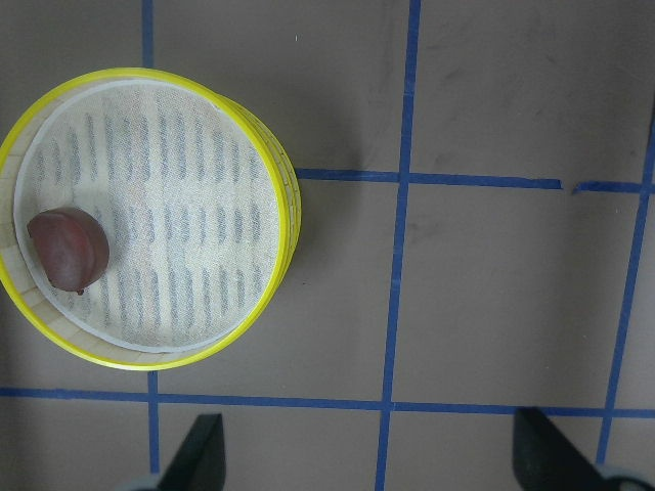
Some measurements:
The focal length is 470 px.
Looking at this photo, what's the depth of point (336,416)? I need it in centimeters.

Approximately 49.7 cm.

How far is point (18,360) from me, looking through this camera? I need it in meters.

Approximately 0.482 m.

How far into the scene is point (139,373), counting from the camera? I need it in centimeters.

Approximately 48.7 cm.

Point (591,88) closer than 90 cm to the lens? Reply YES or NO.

YES.

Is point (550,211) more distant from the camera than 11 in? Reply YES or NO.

YES.

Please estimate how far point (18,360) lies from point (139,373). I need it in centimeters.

Approximately 12.4 cm.

